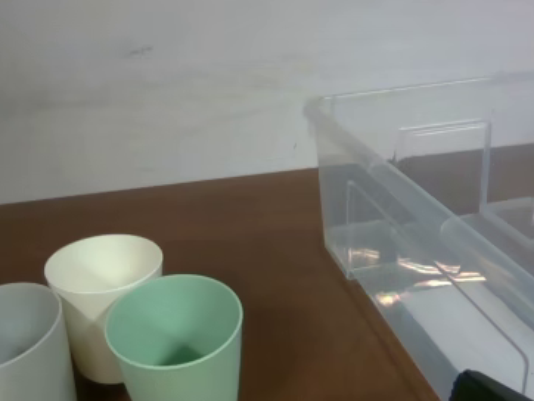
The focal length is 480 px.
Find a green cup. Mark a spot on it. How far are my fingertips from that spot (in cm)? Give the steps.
Where the fingertips would meet: pixel (220, 400), depth ≈ 9.5 cm
Green cup: pixel (176, 317), depth ≈ 30.5 cm
Forward = object depth − fingertip depth = 30.5 − 9.5 = 21.0 cm
Right of the fingertips ≈ -3.0 cm
Down from the fingertips ≈ 2.1 cm
Distance = √(forward² + right² + down²) = √(21.0² + (-3.0)² + 2.1²) = 21.3 cm
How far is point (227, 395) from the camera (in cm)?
26.3
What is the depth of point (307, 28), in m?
0.562
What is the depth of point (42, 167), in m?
0.611
